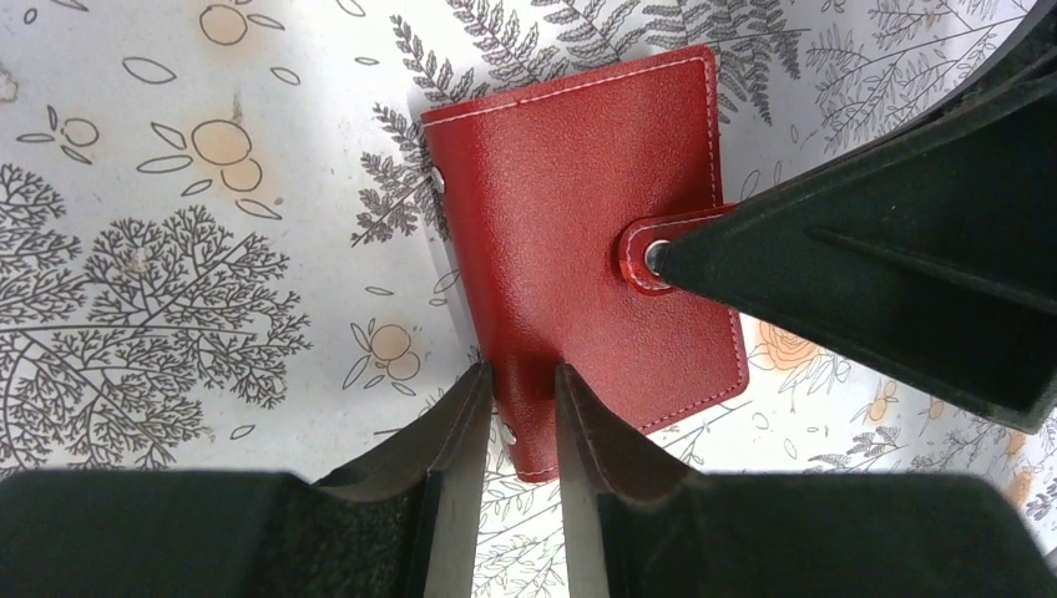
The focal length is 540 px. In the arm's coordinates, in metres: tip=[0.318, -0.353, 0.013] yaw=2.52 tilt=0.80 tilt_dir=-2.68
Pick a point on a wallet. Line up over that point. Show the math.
Wallet: at (577, 156)
Where the gripper would land: (523, 372)
Offset right in the image ≈ 0.010 m
Offset up in the image ≈ 0.058 m
Image right, in the arm's axes = (cos(yaw), sin(yaw)) = (cos(2.52), sin(2.52)) = (-0.813, 0.582)
Image up, in the arm's axes = (-sin(yaw), cos(yaw)) = (-0.582, -0.813)
Move = offset right · image right + offset up · image up = 0.010 · (-0.813, 0.582) + 0.058 · (-0.582, -0.813) = (-0.042, -0.041) m
Target = tip + move = (0.318, -0.353) + (-0.042, -0.041) = (0.276, -0.394) m
Distance to move = √((-0.042)² + (-0.041)²) = 0.059 m
Lined up to begin with (within 0.02 m)? 0.059 ≥ 0.02, so no
